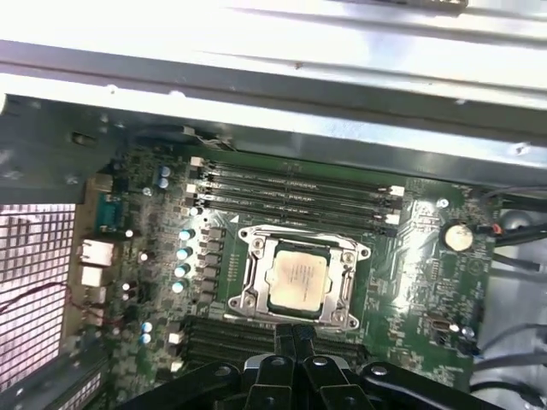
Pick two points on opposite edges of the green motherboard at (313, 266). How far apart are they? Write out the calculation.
Real size ≈ 29.7 cm
Endpoints: (114, 273), (490, 260)
Size in pixels = sqrt((490 - 114)^2 + (273 - 260)^2) = 376 px
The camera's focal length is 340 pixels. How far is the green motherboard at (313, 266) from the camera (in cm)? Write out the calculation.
Depth = focal length * real size / size in pixels = 340 * 29.7 / 376 = 26.9 cm
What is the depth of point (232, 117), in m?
0.117
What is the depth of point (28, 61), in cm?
12.0
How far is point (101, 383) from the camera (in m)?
0.270
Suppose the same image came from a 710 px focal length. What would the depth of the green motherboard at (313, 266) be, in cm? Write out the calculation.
Depth = focal length * real size / size in pixels = 710 * 29.7 / 376 = 56.1 cm
